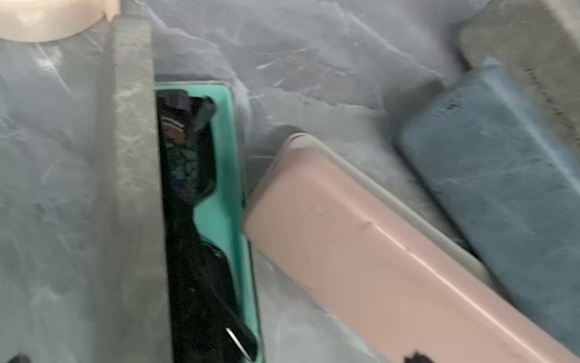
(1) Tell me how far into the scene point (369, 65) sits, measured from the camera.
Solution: 304 millimeters
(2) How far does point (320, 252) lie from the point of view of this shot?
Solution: 205 millimeters
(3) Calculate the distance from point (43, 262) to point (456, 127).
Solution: 233 millimeters
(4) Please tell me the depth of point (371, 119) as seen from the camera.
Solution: 292 millimeters
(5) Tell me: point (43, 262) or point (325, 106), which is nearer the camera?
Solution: point (43, 262)
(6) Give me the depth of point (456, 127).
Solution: 238 millimeters
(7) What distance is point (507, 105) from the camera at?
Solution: 217 millimeters
